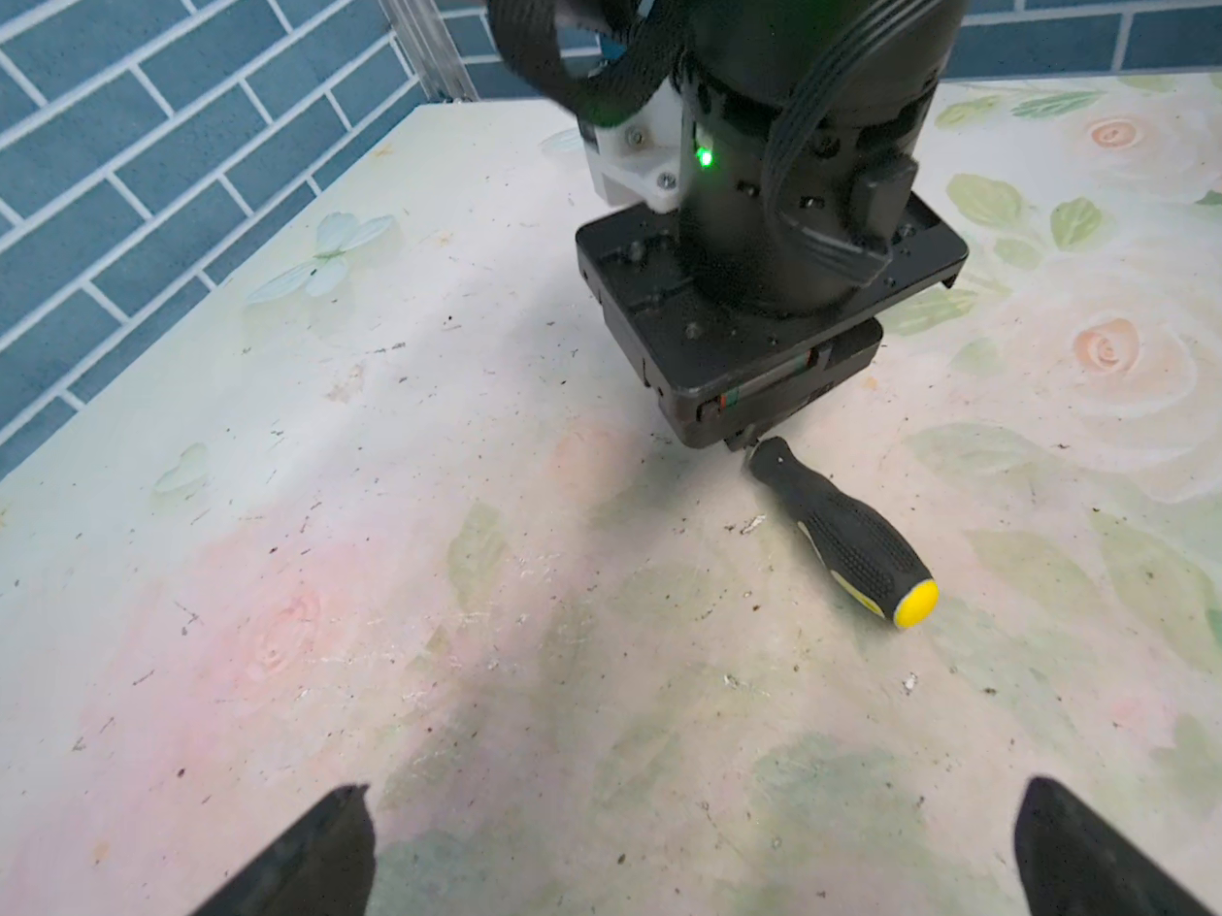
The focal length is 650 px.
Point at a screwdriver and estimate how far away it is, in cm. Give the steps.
Pixel: (864, 554)
Edge pixels: (817, 554), (867, 505)
Apparent size = sqrt((867 - 817)**2 + (554 - 505)**2) = 70 px
Actual size ~ 2.3 cm
Distance from the camera = focal length * actual size / apparent size = 650 * 2.3 / 70 = 21.4 cm
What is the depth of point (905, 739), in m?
0.196
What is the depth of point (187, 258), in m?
0.522
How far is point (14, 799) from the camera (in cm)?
25.8
